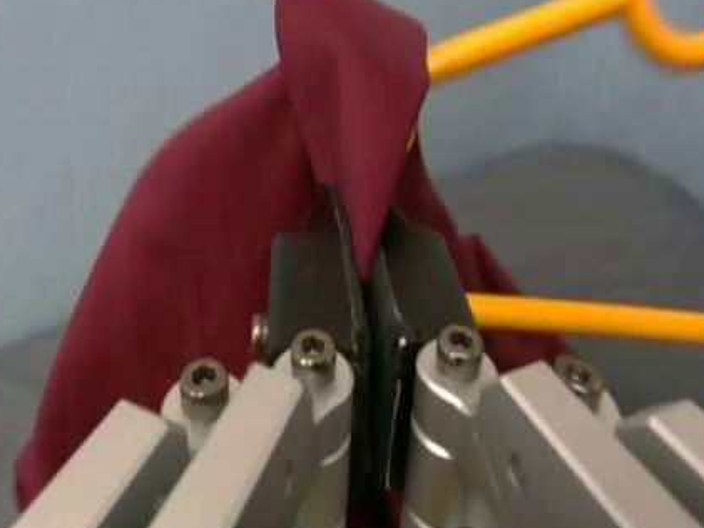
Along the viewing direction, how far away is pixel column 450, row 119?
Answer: Approx. 672 mm.
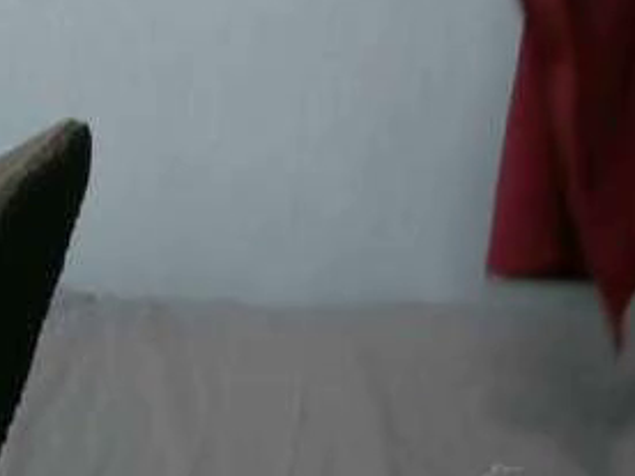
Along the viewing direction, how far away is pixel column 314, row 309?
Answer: Approx. 730 mm.
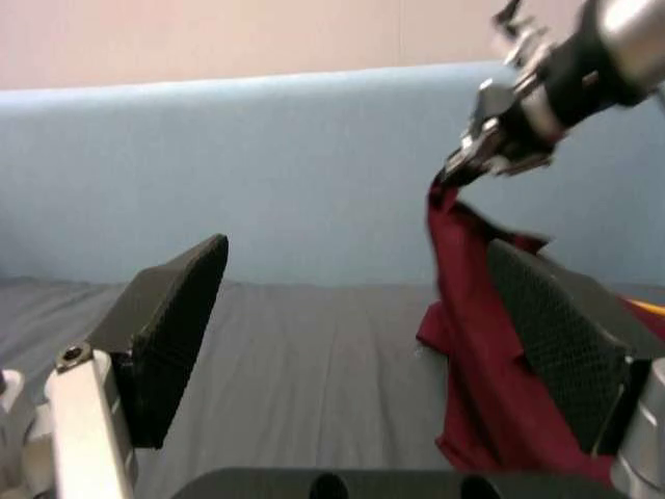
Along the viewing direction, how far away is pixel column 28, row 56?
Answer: Approx. 915 mm.
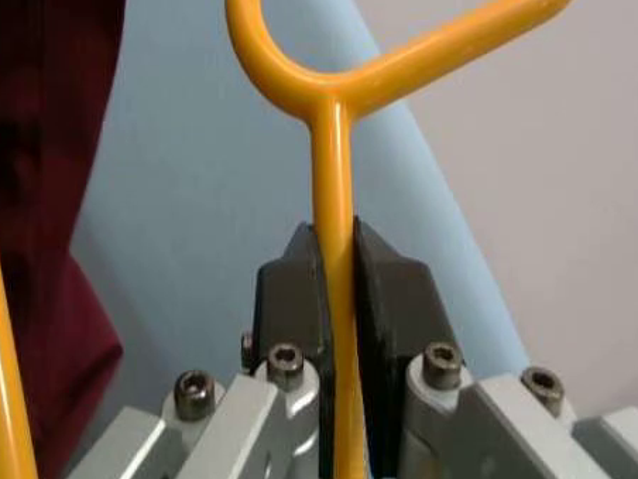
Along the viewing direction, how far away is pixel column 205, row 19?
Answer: Approx. 515 mm.
